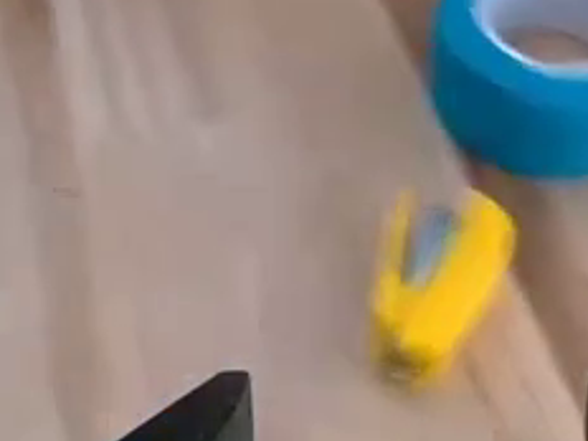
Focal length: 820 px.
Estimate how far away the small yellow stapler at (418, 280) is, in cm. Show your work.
True span ≈ 2.5 cm
Endpoints: (377, 266), (493, 305)
Apparent span = √((493 - 377)² + (305 - 266)²) = 122 px
Distance = focal length × true span / apparent span = 820 × 2.5 / 122 = 16.8 cm
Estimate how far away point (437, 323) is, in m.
0.157
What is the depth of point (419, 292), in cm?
16.0
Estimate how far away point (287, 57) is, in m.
0.217
